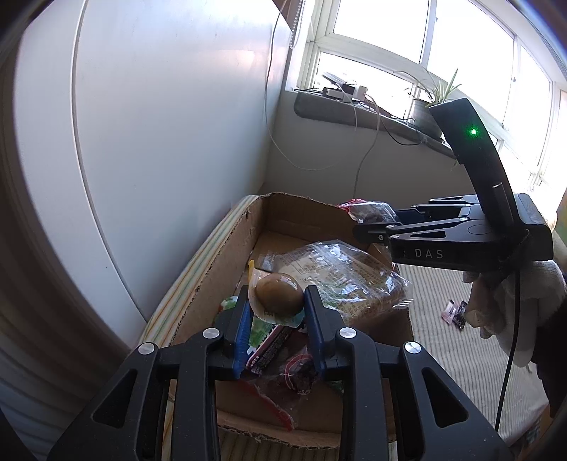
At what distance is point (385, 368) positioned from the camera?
0.061 metres

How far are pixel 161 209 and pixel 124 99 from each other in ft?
0.379

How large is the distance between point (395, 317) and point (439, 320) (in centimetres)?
13.7

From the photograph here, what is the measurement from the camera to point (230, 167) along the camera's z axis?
36.0 centimetres

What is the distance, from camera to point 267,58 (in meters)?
0.334

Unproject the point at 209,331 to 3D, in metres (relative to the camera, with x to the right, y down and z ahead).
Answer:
(-0.028, 0.038, 0.078)

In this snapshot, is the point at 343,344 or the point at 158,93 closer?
the point at 343,344

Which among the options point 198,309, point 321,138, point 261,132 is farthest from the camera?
point 321,138

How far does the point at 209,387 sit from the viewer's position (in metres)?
0.053

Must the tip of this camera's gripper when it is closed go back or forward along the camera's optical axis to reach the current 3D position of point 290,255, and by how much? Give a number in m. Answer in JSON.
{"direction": "forward", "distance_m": 0.079}

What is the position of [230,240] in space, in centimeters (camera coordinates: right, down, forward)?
(-4.6, 0.4, 20.0)

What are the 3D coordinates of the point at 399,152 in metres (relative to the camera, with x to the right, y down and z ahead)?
(0.372, -0.258, 0.568)

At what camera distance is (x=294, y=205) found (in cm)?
28.7

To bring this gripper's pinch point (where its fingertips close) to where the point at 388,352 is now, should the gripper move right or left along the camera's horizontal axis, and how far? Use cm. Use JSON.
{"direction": "right", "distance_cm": 4.1}

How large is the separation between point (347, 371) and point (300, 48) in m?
0.865

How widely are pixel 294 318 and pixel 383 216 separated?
130mm

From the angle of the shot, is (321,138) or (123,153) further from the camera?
(321,138)

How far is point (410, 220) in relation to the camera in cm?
18.7

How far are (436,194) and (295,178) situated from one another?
504 mm

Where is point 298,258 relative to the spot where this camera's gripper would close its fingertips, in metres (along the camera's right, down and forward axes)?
(0.018, -0.014, 0.072)

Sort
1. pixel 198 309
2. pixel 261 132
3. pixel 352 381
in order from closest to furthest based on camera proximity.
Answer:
pixel 352 381 < pixel 198 309 < pixel 261 132

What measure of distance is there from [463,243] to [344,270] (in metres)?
0.108

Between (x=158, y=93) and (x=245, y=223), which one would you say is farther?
(x=245, y=223)

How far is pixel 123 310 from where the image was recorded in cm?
14.3

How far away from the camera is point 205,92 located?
194 mm

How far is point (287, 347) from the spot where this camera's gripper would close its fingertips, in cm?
5.9

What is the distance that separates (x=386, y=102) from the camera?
106.5 cm
